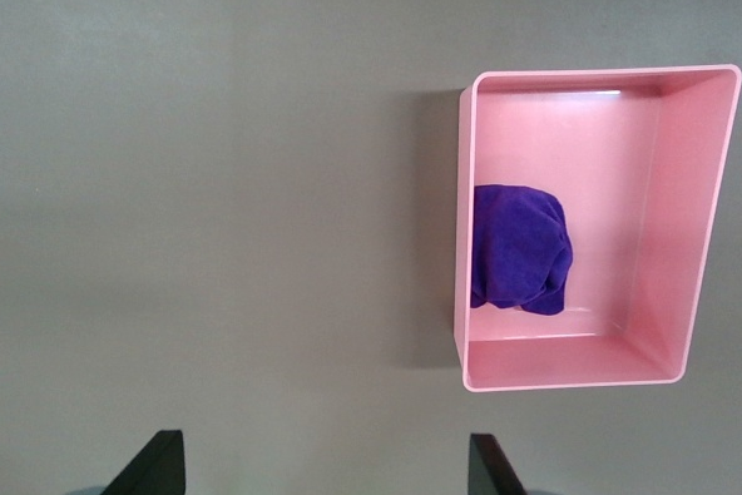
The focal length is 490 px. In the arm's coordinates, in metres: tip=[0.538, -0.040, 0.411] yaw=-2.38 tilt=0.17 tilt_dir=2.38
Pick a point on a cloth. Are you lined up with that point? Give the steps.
Cloth: at (520, 241)
Going straight down, the gripper lands at: (347, 218)
Error right in the image ≈ 0.188 m
Error up in the image ≈ -0.017 m
Image right, in the arm's axes = (cos(yaw), sin(yaw)) = (cos(-2.38), sin(-2.38)) = (-0.724, -0.690)
Image up, in the arm's axes = (-sin(yaw), cos(yaw)) = (0.690, -0.724)
Move = error right · image right + error up · image up = 0.188 · (-0.724, -0.690) + (-0.017) · (0.690, -0.724) = (-0.148, -0.117) m
Goal = tip + move = (0.538, -0.040) + (-0.148, -0.117) = (0.390, -0.157) m
Distance to move = √((-0.148)² + (-0.117)²) = 0.189 m
Lined up (within 0.02 m)? 0.189 ≥ 0.02, so no
